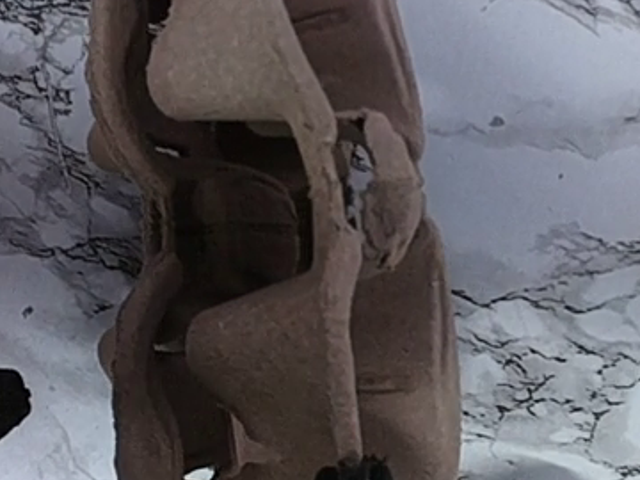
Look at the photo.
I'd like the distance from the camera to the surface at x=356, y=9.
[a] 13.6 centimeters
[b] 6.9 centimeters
a
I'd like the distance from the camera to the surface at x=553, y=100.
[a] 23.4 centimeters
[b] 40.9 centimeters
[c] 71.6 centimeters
a
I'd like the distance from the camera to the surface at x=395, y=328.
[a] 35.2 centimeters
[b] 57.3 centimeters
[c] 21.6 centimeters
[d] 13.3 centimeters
d
